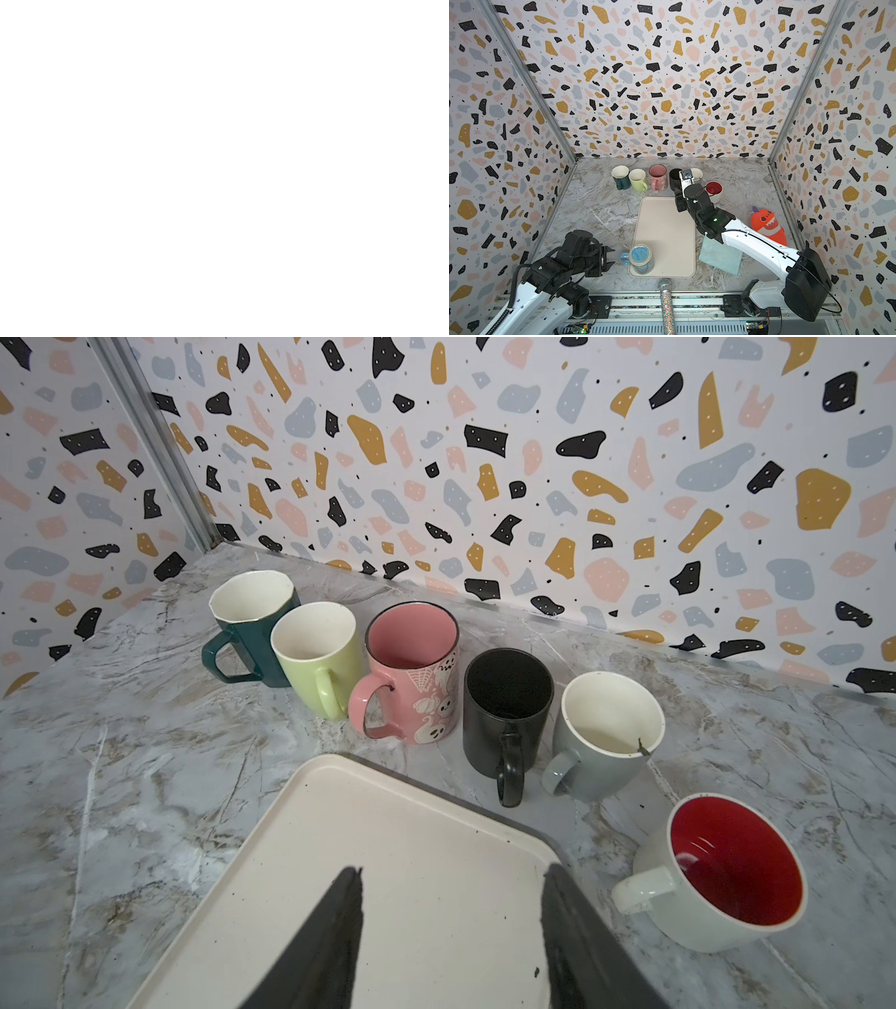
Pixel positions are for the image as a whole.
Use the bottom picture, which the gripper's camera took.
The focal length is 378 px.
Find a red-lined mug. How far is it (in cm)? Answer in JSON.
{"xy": [730, 872], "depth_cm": 30.3}
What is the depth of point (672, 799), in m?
0.37
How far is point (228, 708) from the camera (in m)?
0.44
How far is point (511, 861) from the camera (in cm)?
32.8
